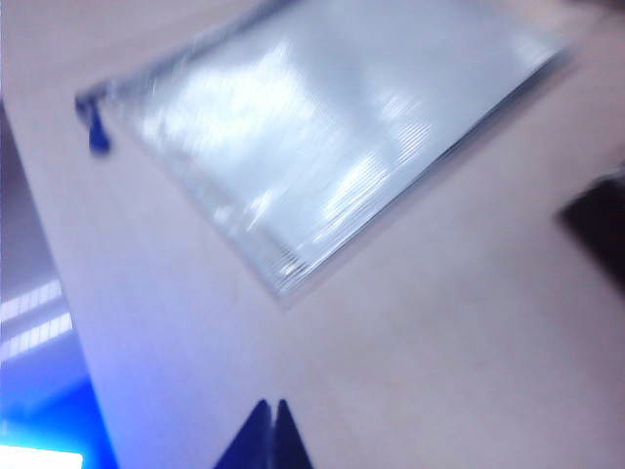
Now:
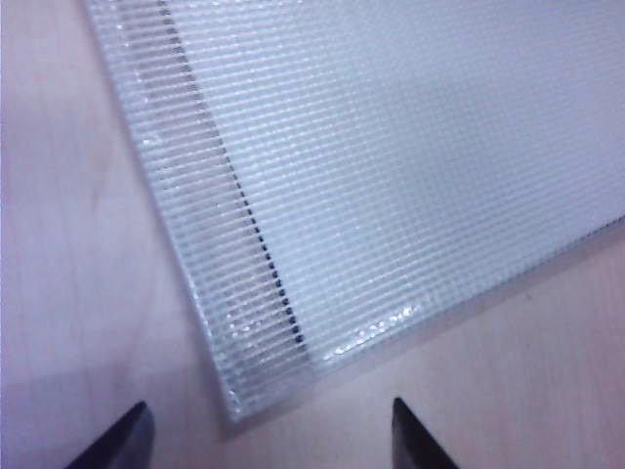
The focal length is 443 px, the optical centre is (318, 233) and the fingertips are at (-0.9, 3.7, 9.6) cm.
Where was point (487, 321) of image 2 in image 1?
[391, 229]
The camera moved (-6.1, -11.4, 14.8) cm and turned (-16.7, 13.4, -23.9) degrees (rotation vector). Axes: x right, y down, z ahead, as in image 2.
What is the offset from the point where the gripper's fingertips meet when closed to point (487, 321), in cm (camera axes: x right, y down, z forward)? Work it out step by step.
In image 1: (391, 229)
Lens distortion: small
Without the rotation = (391, 229) rotated by (16.7, -13.4, 23.9) degrees = (312, 110)
Shift in y = 110 − 321 = -211 px
Pixels from centre = 110 − 233 = -123 px
Depth = (focal length × move down − pixels from centre × move ahead) ÷ shift = (443 × (-11.4) − (-123) × 14.8) ÷ (-211) = (-5050.2 − (-1820.4)) ÷ (-211) = -3229.8 ÷ (-211) = 15.3 cm
Right of the camera = (x − centre x) × depth ÷ focal length = (487 − 318) × 15.3 ÷ 443 = 5.8 cm
Down from the camera = (y − centre y) × depth ÷ focal length = (321 − 233) × 15.3 ÷ 443 = 3.0 cm
From the fingertips = (right, down, depth) − fingertips = (5.8, 3.0, 15.3) − (-0.9, 3.7, 9.6) = (6.7, -0.7, 5.7) cm
Between the fingers? no
